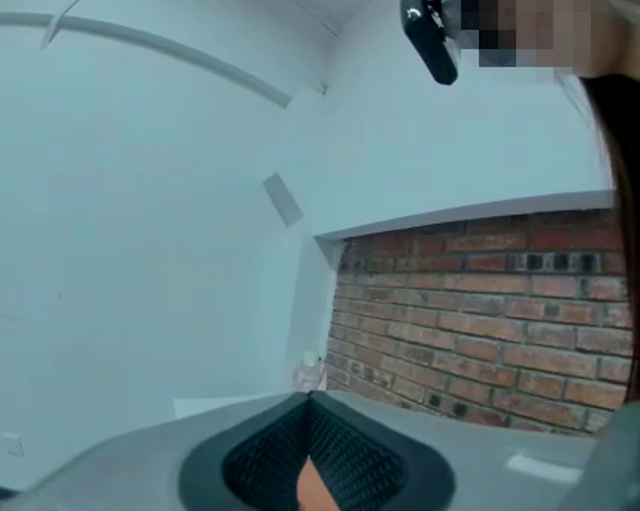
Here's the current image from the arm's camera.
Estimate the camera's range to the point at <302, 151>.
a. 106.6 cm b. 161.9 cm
a
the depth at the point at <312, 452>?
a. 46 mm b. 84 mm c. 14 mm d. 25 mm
b
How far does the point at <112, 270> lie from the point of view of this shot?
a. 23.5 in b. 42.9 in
a
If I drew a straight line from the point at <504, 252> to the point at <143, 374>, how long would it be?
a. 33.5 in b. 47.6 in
b
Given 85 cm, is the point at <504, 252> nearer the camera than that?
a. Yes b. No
a
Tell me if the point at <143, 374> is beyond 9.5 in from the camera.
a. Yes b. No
a
